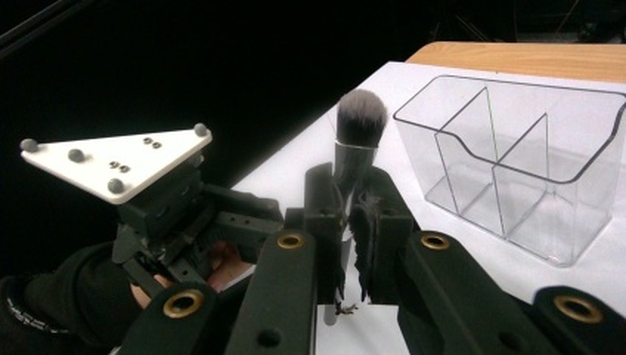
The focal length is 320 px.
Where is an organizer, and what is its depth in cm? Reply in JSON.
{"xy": [505, 185], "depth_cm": 20.5}
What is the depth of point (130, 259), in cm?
18.7
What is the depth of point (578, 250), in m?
0.211
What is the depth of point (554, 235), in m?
0.202
